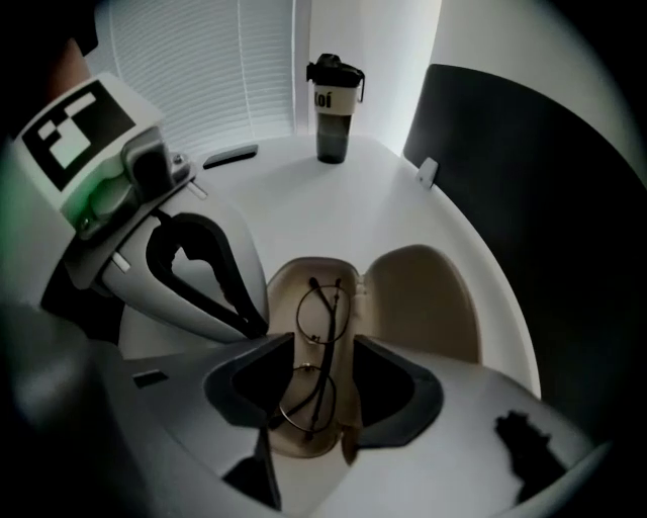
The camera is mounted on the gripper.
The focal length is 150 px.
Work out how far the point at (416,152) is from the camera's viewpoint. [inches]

The depth is 11.3 inches.

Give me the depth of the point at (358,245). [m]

0.198 metres, roughly.

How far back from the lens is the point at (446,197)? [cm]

That's 27.7 centimetres.

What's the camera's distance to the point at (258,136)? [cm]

Roughly 43.0 centimetres from the viewpoint.

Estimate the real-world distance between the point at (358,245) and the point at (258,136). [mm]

About 549 millimetres apart.

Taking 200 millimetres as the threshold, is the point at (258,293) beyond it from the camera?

no

